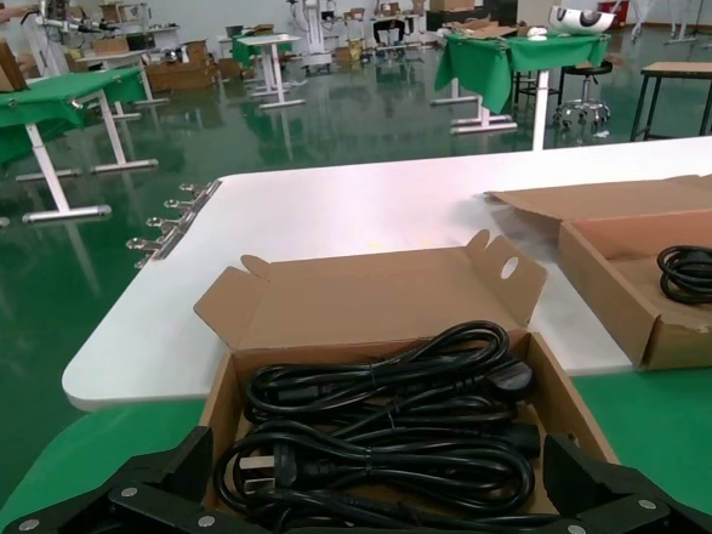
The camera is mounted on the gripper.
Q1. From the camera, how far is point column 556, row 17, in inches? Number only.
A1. 92.3

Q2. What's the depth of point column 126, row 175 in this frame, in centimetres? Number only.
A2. 344.0

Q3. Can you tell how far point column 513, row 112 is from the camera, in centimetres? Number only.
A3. 388.6

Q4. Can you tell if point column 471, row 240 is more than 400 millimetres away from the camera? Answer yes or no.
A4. Yes

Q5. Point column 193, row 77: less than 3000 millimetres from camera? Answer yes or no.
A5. No

